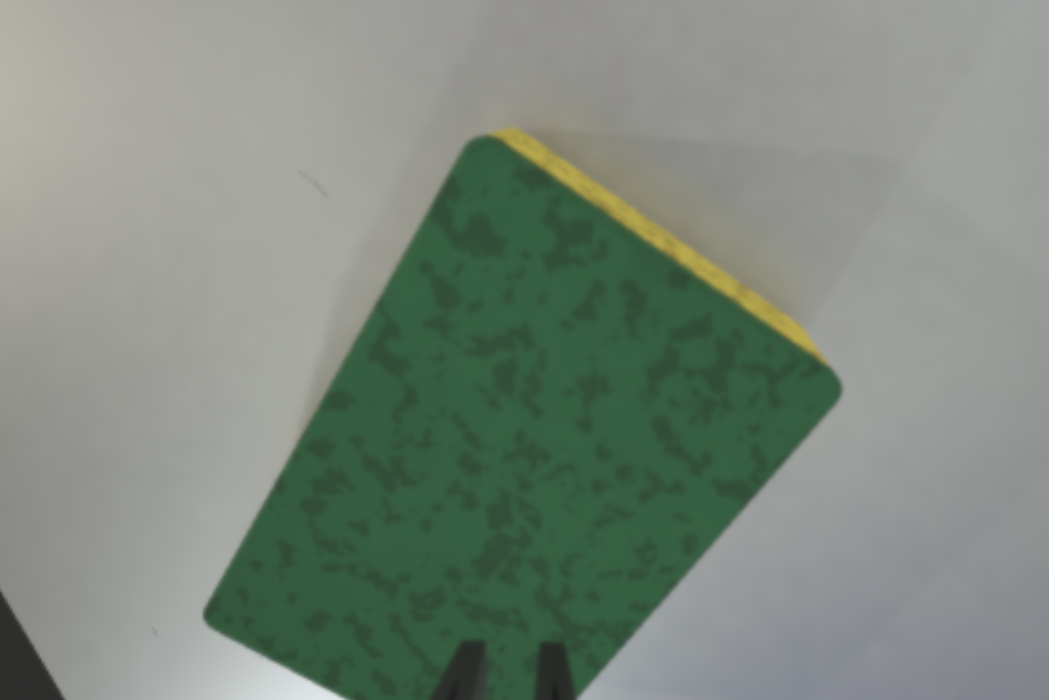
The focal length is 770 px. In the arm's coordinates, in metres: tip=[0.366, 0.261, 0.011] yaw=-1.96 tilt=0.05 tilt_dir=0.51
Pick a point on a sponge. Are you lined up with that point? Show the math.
Sponge: pixel (517, 449)
Spot straight below the gripper: (535, 552)
Error right in the picture ~ -0.002 m
Error up in the picture ~ 0.019 m
Picture right, in the arm's axes = (cos(yaw), sin(yaw)) = (cos(-1.96), sin(-1.96)) = (-0.379, -0.925)
Picture up, in the arm's axes = (-sin(yaw), cos(yaw)) = (0.925, -0.379)
Move = error right * picture right + error up * picture up = -0.002 * (-0.379, -0.925) + 0.019 * (0.925, -0.379) = (0.018, -0.005) m
New position = tip + move = (0.366, 0.261) + (0.018, -0.005) = (0.384, 0.256) m
Length of the move = sqrt(0.018**2 + (-0.005)**2) = 0.019 m
Lined up (within 0.02 m)? 0.019 < 0.02, so yes
